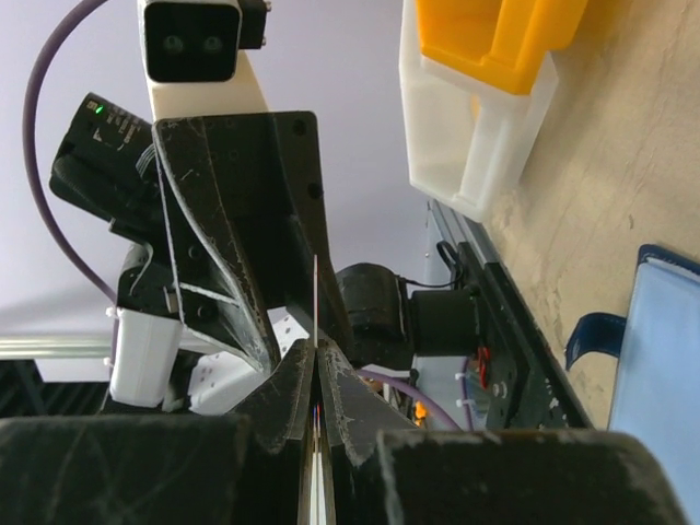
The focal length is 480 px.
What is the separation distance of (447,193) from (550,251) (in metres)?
0.09

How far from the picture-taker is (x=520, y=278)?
0.38 metres

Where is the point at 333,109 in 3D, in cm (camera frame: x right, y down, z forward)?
(-2.3, -20.1, 62.7)

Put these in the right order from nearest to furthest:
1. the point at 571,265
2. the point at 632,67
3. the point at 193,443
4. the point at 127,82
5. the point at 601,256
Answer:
the point at 193,443
the point at 632,67
the point at 601,256
the point at 571,265
the point at 127,82

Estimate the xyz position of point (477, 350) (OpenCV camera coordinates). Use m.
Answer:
(0.113, 0.079, 0.429)

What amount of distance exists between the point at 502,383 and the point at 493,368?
0.03 meters

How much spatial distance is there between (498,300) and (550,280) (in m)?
0.10

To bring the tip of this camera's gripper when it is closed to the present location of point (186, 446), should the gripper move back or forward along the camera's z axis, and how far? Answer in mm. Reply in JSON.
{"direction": "back", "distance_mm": 116}

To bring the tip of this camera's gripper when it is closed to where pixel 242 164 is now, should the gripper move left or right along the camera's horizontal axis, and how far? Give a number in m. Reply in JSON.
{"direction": "left", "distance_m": 0.040}

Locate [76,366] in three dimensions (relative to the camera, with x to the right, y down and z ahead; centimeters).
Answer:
(-52.3, 20.0, 87.1)

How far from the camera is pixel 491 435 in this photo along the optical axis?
0.03 m

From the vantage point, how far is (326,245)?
21.0 centimetres

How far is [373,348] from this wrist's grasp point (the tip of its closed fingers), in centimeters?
26.4

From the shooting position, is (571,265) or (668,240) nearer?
(668,240)

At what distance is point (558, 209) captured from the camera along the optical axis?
0.996 feet

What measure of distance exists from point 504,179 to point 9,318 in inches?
34.24

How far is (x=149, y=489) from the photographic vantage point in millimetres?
29

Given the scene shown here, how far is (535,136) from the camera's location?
321mm

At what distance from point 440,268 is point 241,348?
0.49 meters

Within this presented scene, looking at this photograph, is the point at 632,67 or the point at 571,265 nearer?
the point at 632,67

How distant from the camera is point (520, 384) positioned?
0.35 m

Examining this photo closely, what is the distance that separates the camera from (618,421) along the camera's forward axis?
0.22 m

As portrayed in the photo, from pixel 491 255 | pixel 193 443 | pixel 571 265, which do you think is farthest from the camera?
pixel 491 255

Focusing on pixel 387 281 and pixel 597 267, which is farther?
pixel 387 281

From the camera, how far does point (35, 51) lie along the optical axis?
0.58 metres

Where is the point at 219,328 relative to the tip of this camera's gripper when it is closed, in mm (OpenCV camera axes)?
(-50, 2, 68)

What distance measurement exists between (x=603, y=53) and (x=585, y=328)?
0.459 feet
